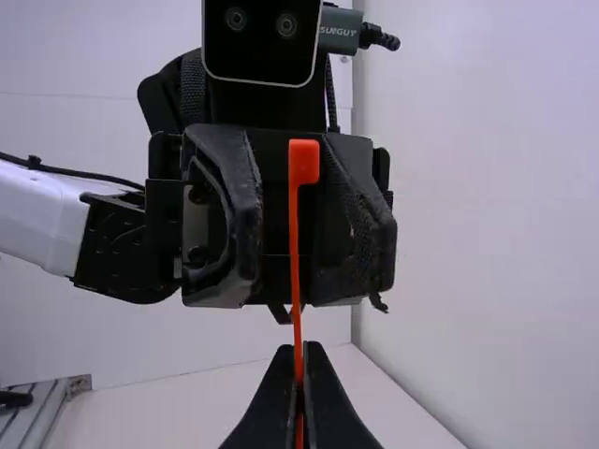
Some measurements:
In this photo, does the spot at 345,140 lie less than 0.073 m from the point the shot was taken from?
no
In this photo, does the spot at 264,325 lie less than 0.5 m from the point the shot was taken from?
no
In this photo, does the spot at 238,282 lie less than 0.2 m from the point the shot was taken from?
yes
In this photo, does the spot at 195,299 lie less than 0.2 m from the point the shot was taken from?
yes
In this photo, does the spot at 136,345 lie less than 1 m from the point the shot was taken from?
yes
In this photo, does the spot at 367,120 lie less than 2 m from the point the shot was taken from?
yes
